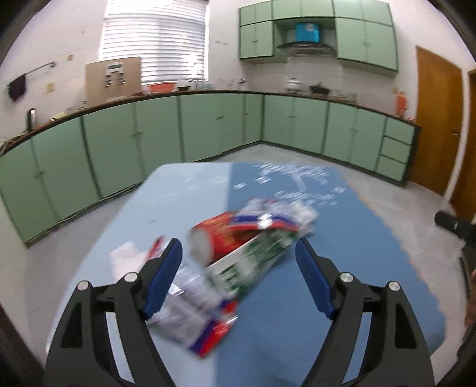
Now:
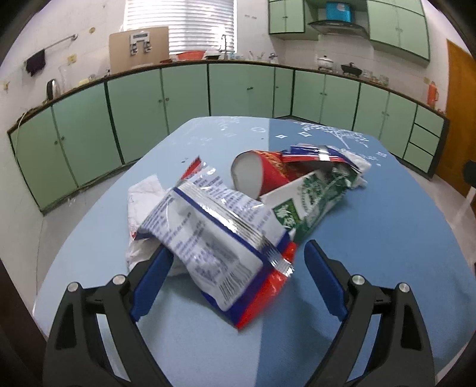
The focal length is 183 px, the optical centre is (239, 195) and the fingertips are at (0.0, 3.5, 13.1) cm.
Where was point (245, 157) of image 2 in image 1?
[199, 230]
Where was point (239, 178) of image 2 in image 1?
[197, 243]
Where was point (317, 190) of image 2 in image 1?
[260, 251]
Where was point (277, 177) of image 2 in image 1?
[225, 245]
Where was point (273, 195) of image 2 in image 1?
[221, 262]
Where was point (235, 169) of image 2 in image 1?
[193, 235]
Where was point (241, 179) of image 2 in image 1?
[198, 245]
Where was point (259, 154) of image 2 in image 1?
[209, 227]
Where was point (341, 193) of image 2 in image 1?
[282, 251]
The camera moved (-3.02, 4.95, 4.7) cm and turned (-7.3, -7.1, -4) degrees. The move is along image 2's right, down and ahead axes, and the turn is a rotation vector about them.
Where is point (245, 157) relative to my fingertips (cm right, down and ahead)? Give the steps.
Same point in image 1: (199, 230)
Lens distortion: small
Without the rotation = (199, 230) rotated by (7.3, 7.1, 4) degrees = (221, 204)
Disparity in y = 204 − 157 = 47 px
Pixels from centre = 204 − 195 = 9 px
Depth = (focal length × move down − pixels from centre × move ahead) / disparity = (183 × 4.95 − 9 × 4.7) / 47 = (905.85 − 42.3) / 47 = 863.55 / 47 = 18.4 cm
Right of the camera = (x − centre x) × depth / focal length = (245 − 239) × 18.4 / 183 = 0.6 cm
Down from the camera = (y − centre y) × depth / focal length = (157 − 195) × 18.4 / 183 = -3.8 cm
From the fingertips = (right, down, depth) − fingertips = (0.6, -3.8, 18.4) − (0.0, 3.5, 13.1) = (0.6, -7.3, 5.3) cm
Would closing now pinch that exact spot? no
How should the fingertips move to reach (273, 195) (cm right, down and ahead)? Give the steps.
Same point in image 1: (221, 262)
Lens distortion: too large to triangulate
Estimated depth ≈ 15.1 cm
Right of the camera = (x − centre x) × depth / focal length = (273 − 239) × 15.1 / 183 = 2.8 cm
Down from the camera = (y − centre y) × depth / focal length = (195 − 195) × 15.1 / 183 = 0.0 cm
From the fingertips = (right, down, depth) − fingertips = (2.8, 0.0, 15.1) − (0.0, 3.5, 13.1) = (2.8, -3.5, 2.0) cm
Would closing now pinch that exact spot? no
